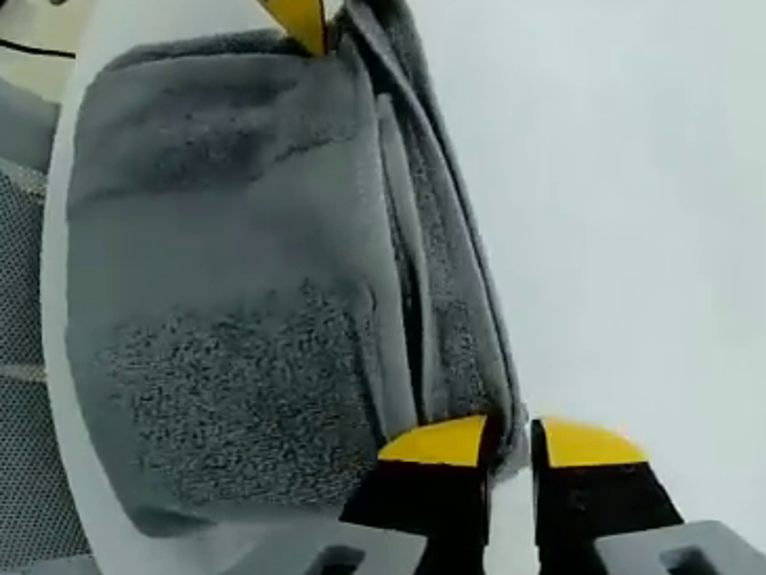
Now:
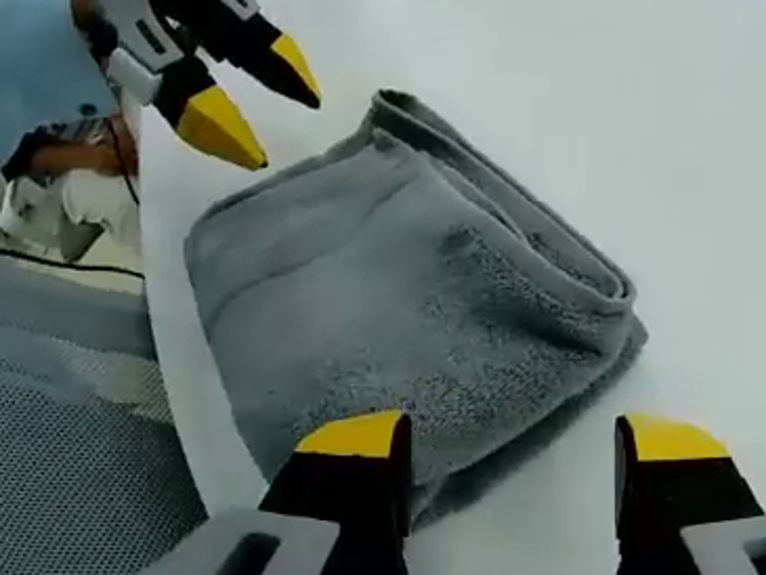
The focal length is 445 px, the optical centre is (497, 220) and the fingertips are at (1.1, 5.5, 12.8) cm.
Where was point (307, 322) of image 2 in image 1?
[158, 273]
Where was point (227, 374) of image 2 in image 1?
[70, 283]
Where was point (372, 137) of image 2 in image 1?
[338, 43]
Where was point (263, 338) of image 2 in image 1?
[110, 267]
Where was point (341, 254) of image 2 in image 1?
[229, 202]
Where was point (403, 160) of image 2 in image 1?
[356, 99]
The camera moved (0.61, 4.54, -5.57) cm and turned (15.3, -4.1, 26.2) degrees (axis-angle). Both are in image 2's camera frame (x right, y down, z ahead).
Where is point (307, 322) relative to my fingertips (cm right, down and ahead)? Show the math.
Same point in image 1: (158, 273)
Lens distortion: too large to triangulate
Estimated depth: about 16.5 cm
Right of the camera: about -7.7 cm
Down from the camera: about 4.1 cm
From the fingertips = (right, down, depth) - fingertips = (-7.7, 4.1, 16.5) - (1.1, 5.5, 12.8) = (-8.8, -1.4, 3.7) cm
Would closing now pinch that exact spot? no
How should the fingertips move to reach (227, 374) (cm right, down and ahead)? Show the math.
Same point in image 1: (70, 283)
Lens distortion: too large to triangulate
Estimated depth: about 15.9 cm
Right of the camera: about -11.7 cm
Down from the camera: about 6.7 cm
From the fingertips = (right, down, depth) - fingertips = (-11.7, 6.7, 15.9) - (1.1, 5.5, 12.8) = (-12.8, 1.2, 3.1) cm
Would closing now pinch that exact spot? no
